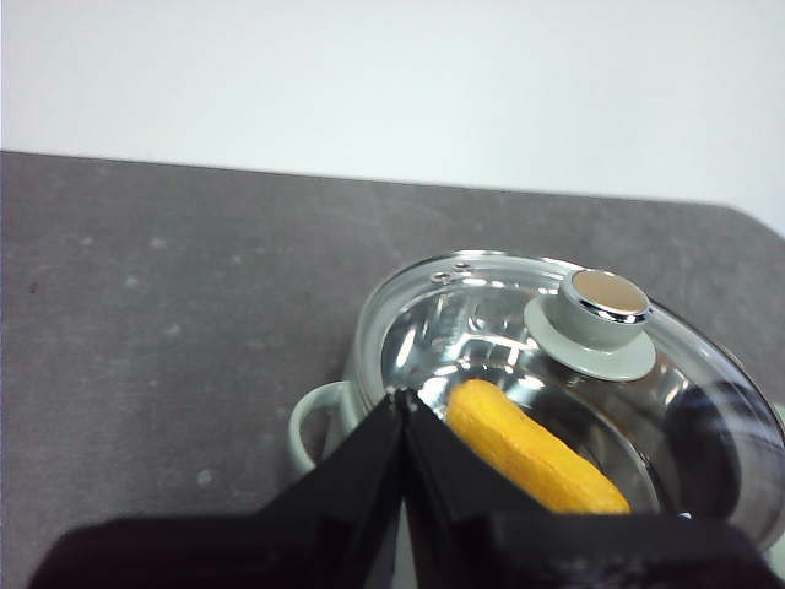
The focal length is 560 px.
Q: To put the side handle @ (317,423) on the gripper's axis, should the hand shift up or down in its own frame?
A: Go down.
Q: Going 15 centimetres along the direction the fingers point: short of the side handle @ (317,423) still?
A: yes
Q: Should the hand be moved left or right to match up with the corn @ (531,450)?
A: Going by the photo, right.
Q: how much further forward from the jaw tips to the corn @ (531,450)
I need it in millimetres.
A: Close to 162 millimetres.
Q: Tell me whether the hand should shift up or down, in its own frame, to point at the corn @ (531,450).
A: You'd move down.
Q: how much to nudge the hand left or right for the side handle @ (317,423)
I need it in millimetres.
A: 64 millimetres left.
